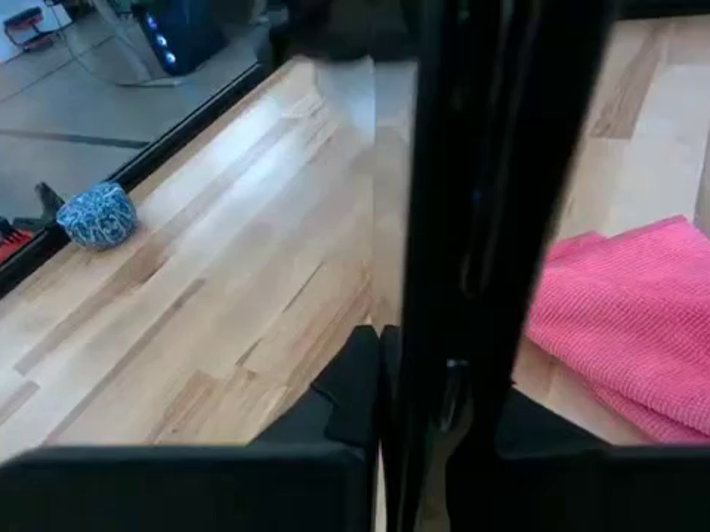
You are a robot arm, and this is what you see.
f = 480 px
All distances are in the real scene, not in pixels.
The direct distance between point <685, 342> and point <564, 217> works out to 12.5 cm.
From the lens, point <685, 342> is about 20.9 cm away.
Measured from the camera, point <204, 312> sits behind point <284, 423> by 27.6 cm.
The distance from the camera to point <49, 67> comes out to 402.1 cm.
